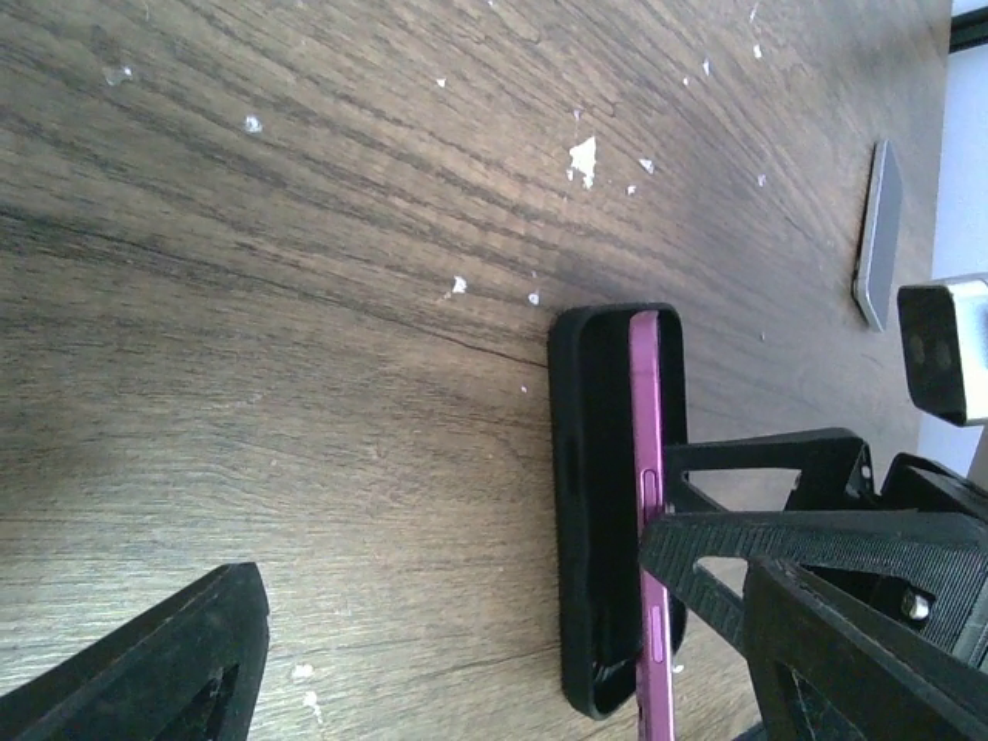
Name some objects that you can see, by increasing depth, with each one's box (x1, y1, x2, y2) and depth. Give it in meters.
- black rectangular tray: [548, 304, 687, 719], 0.213 m
- gray rectangular device: [854, 140, 903, 332], 0.459 m

